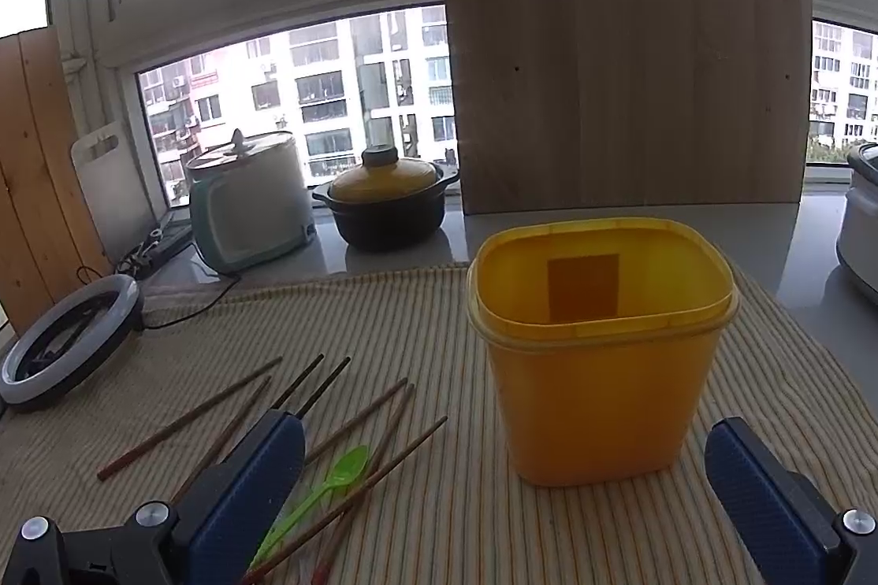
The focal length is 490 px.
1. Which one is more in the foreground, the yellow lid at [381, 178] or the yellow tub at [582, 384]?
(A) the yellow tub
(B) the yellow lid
A
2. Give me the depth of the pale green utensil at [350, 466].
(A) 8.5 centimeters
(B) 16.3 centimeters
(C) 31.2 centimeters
C
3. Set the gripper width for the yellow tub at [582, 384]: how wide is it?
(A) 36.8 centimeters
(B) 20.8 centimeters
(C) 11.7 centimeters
C
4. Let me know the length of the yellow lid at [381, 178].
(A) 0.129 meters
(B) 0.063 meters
A
